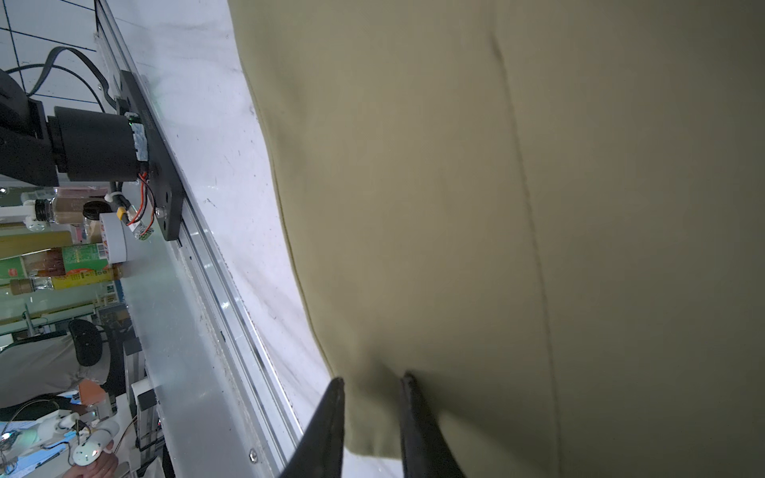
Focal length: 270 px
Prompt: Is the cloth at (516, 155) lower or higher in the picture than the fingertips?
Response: higher

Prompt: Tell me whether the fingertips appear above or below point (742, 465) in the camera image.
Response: above

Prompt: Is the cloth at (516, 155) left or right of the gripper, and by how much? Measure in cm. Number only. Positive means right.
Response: +3.2

